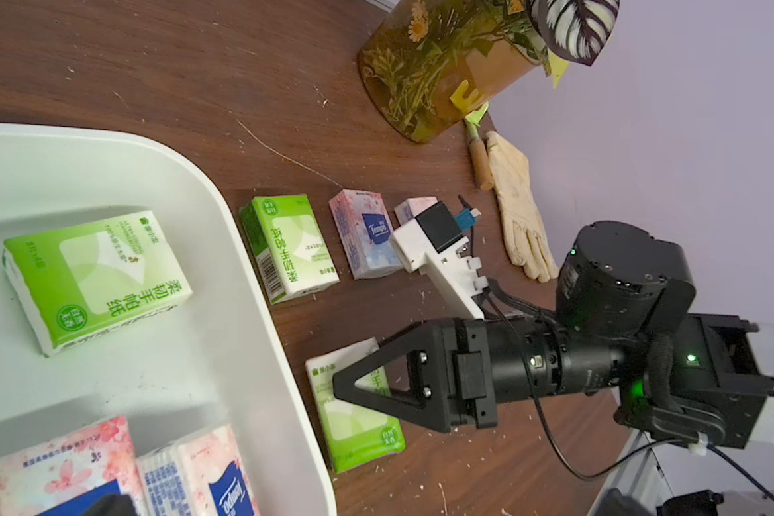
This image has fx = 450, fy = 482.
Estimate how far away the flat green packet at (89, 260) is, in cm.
21.9
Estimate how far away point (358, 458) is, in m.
0.309
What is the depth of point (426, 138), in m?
0.572
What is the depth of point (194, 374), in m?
0.271
